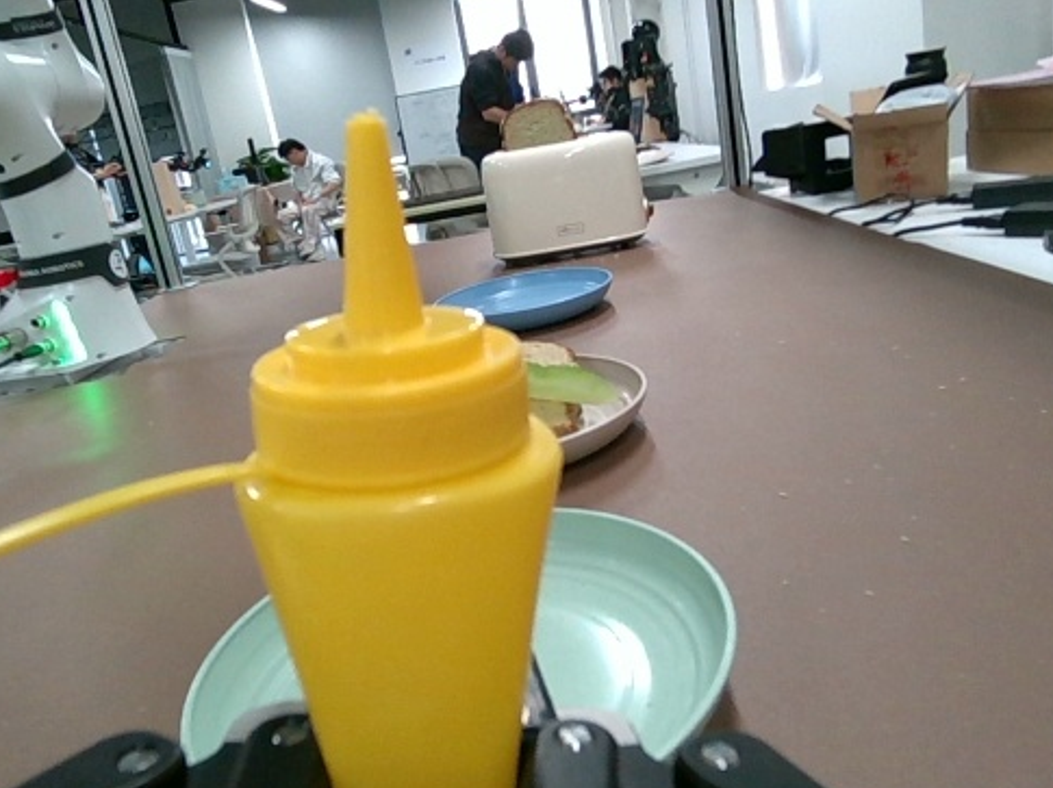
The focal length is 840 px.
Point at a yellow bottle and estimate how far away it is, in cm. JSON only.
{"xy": [396, 496], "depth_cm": 9.0}
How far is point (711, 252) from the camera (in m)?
1.073
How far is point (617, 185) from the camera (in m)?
1.206
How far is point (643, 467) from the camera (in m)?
0.485
